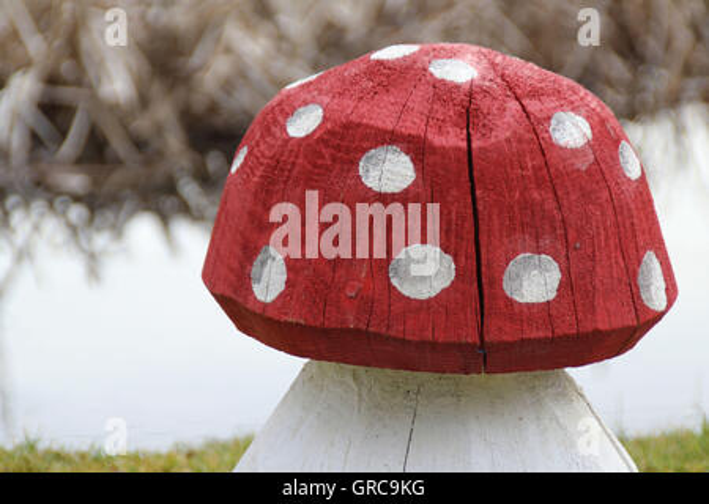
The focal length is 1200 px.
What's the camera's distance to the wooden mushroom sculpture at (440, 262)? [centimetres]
108.6cm.
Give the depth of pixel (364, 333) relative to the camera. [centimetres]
109.2cm.
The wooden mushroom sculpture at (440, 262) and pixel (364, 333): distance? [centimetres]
9.5cm.
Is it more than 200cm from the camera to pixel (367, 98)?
Nope.
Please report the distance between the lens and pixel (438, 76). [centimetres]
115.5cm.
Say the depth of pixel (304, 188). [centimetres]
112.2cm.
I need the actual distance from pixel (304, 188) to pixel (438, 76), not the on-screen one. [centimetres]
17.2cm.
